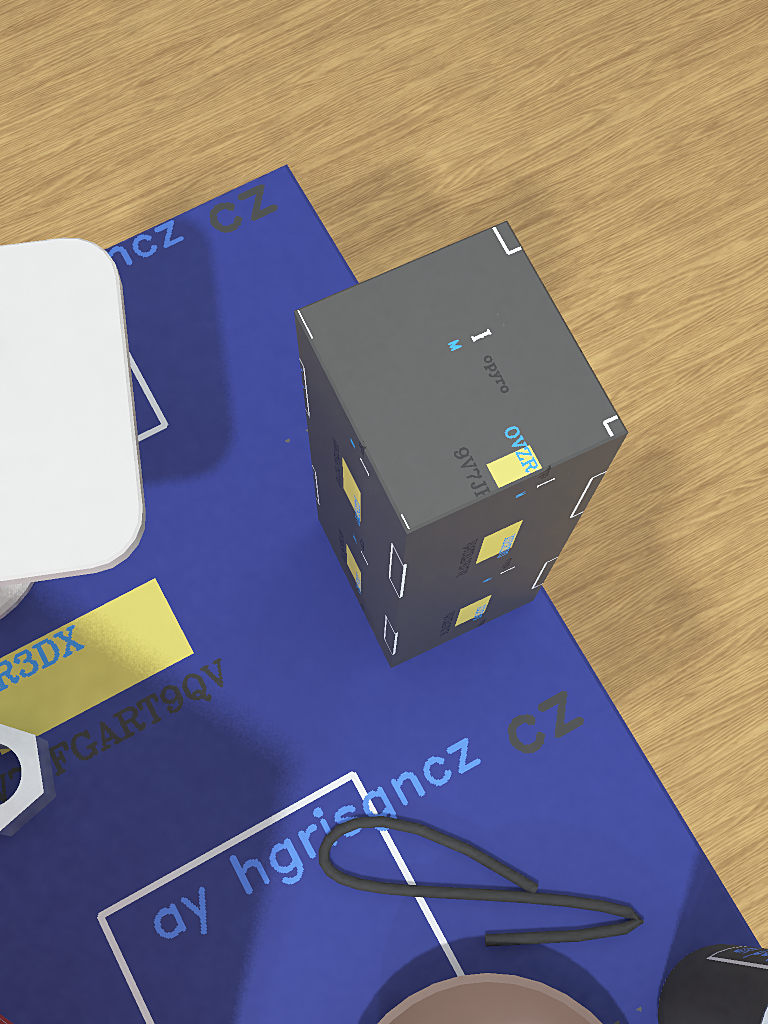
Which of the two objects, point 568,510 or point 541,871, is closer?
point 568,510

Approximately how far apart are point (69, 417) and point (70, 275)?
1.99 inches

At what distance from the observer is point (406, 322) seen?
0.343 metres

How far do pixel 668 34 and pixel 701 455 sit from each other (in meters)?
0.614

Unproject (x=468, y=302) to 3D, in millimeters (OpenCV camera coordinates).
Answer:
(23, -57, 345)

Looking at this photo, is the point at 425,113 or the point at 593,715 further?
the point at 425,113

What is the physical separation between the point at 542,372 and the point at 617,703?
3.817 ft

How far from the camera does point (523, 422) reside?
335mm

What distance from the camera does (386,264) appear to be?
1.613m

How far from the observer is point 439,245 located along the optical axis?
1.623 m

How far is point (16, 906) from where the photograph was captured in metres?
0.484

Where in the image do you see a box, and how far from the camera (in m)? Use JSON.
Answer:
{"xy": [450, 437], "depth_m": 0.333}

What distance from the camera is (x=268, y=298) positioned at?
0.562 metres

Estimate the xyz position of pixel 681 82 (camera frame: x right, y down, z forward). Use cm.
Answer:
(40.3, -58.2, 170.2)

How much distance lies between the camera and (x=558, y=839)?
494 mm

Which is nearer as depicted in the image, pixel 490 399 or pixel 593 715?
pixel 490 399

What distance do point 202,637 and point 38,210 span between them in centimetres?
125.4

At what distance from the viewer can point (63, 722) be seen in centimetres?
50.5
